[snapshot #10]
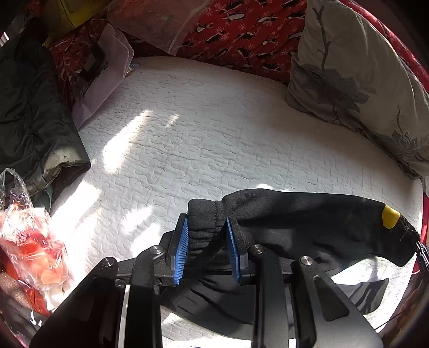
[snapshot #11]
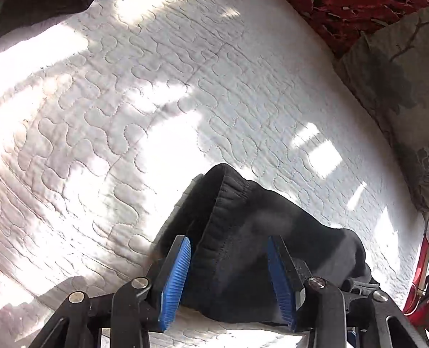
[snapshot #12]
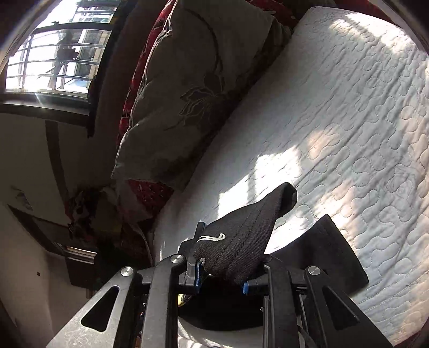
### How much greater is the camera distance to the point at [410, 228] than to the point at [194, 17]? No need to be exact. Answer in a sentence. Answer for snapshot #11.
From the viewpoint, the point at [410, 228] is farther than the point at [194, 17] by approximately 0.23 m.

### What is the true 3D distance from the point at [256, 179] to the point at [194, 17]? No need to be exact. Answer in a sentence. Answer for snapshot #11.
Measured point to point, the point at [256, 179] and the point at [194, 17] are 0.22 m apart.

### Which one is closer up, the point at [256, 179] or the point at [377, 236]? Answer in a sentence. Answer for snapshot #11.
Weighing the point at [256, 179] against the point at [377, 236] for camera distance, the nearer is the point at [256, 179].

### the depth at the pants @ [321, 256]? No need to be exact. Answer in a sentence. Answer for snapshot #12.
The pants @ [321, 256] have a depth from the camera of 0.14 m.

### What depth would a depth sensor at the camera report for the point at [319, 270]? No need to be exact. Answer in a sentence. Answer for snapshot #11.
The distance from the camera to the point at [319, 270] comes out to 0.22 m.

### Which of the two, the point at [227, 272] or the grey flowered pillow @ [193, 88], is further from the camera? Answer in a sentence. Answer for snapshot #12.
Comparing the grey flowered pillow @ [193, 88] and the point at [227, 272], the more distant object is the grey flowered pillow @ [193, 88].

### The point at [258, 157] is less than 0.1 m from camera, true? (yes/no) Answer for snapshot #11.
No

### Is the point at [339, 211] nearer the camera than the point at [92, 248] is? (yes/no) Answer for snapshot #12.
Yes

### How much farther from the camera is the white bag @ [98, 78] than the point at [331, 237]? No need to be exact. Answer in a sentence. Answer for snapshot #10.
The offset in depth of the white bag @ [98, 78] relative to the point at [331, 237] is 0.15 m.

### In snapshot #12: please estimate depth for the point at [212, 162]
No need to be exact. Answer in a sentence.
The distance between the lens and the point at [212, 162] is 0.42 m.

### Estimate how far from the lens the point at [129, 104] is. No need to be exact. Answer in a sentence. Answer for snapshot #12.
The z-distance from the camera to the point at [129, 104] is 0.42 m.

